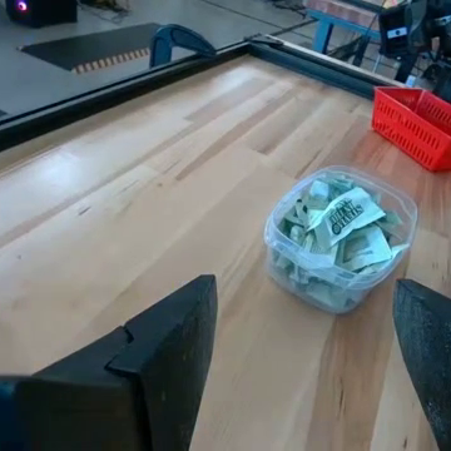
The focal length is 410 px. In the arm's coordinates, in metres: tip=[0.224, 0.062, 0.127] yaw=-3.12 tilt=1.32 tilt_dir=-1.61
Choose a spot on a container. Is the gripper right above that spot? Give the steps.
Container: pixel (348, 286)
Going straight down, the gripper lands: below the picture
Error right in the picture ≈ 0.065 m
Error up in the picture ≈ 0.130 m
Picture right, in the arm's axes = (cos(yaw), sin(yaw)) = (cos(-3.12), sin(-3.12)) = (-1.000, -0.022)
Picture up, in the arm's axes = (-sin(yaw), cos(yaw)) = (0.022, -1.000)
Move = error right * picture right + error up * picture up = 0.065 * (-1.000, -0.022) + 0.130 * (0.022, -1.000) = (-0.062, -0.131) m
Goal = tip + move = (0.224, 0.062) + (-0.062, -0.131) = (0.162, -0.069) m
Length of the move = sqrt((-0.062)^2 + (-0.131)^2) = 0.145 m
Lined up (within 0.02 m)? 0.145 >= 0.02, so no
